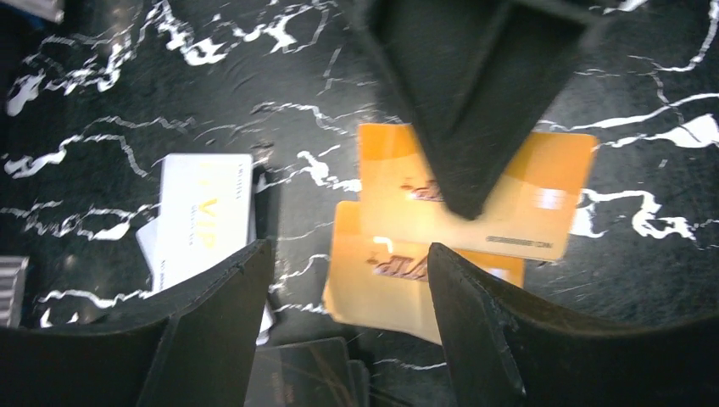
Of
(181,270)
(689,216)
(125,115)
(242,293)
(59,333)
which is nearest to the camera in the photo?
(59,333)

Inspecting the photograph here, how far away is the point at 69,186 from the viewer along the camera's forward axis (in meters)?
0.240

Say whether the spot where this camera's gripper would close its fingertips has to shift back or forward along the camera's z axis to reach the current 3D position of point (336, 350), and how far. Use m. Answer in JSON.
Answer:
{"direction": "forward", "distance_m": 0.025}

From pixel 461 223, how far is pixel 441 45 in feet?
0.228

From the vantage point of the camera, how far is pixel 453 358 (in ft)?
0.370

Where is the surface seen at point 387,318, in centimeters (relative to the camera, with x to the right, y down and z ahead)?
(1.6, 5.1, 16.8)

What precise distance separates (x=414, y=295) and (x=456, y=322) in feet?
0.186

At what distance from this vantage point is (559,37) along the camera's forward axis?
0.098 metres

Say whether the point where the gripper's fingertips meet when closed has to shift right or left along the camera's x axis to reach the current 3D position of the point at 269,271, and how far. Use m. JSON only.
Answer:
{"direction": "left", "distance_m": 0.032}

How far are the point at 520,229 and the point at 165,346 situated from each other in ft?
0.413

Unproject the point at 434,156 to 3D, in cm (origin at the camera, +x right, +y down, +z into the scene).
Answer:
(2.9, -1.8, 13.1)

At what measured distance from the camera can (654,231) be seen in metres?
0.161

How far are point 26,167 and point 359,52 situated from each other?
0.790 ft

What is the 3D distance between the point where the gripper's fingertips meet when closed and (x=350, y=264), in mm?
26

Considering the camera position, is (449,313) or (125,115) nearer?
(449,313)

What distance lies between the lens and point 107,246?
0.229m

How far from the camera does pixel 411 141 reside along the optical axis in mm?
155

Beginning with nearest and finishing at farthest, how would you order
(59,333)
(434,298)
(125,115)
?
1. (59,333)
2. (434,298)
3. (125,115)

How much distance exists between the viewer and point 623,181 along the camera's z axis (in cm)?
16.5

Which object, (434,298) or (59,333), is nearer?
(59,333)

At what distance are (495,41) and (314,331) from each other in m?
0.157

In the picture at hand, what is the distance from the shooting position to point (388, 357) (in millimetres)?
184

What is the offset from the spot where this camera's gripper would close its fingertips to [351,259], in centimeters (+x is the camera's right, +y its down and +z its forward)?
(0.2, 0.7, 2.4)

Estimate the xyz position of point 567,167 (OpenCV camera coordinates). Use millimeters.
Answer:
(81, -15, 137)

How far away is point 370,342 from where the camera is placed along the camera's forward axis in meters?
0.187

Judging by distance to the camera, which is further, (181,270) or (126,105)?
(126,105)

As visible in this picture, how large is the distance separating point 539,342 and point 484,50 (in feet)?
0.259
